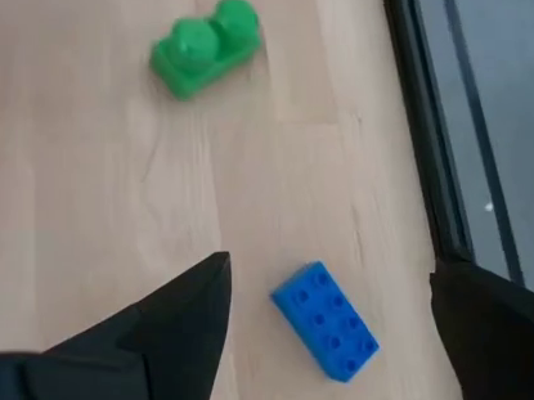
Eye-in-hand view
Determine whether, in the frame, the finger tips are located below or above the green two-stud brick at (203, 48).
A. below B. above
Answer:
A. below
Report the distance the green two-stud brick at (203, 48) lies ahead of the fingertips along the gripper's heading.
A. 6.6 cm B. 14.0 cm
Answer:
B. 14.0 cm
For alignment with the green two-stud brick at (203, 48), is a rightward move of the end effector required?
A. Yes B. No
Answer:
B. No
